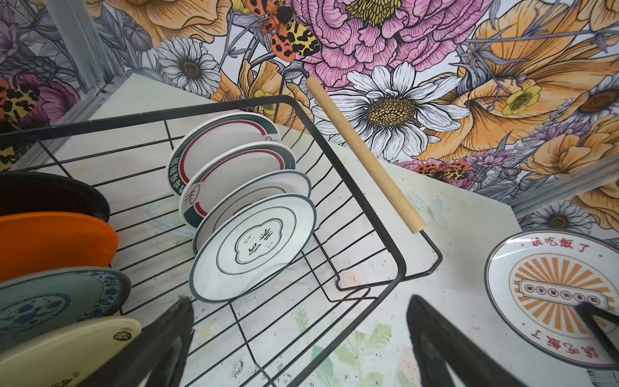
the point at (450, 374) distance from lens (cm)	8
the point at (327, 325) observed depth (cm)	35
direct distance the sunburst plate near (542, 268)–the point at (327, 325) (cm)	38
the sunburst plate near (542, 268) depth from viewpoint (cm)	37
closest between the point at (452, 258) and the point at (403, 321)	point at (403, 321)
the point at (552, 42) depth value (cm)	37
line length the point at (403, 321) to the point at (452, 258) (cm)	21
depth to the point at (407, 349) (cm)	37
